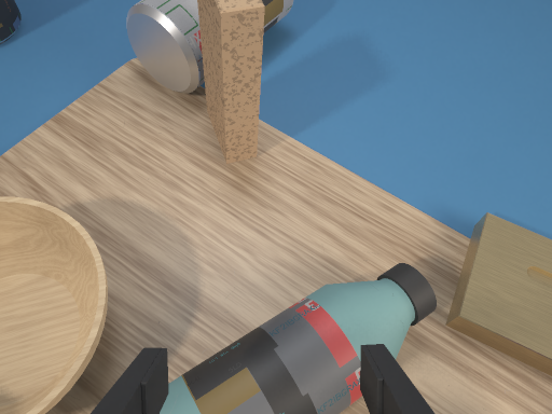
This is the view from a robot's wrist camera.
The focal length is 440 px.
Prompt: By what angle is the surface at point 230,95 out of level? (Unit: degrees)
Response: 89°

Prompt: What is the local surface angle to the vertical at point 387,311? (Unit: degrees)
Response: 63°

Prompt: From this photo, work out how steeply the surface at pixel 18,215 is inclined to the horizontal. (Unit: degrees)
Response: 75°

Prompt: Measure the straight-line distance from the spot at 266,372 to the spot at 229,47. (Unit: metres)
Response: 0.153 metres

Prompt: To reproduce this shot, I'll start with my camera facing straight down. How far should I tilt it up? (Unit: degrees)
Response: 32°

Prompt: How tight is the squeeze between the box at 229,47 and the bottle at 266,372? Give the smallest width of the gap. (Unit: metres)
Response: 0.110 metres

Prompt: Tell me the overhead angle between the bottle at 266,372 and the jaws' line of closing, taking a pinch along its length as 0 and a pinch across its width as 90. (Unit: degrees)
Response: 33°

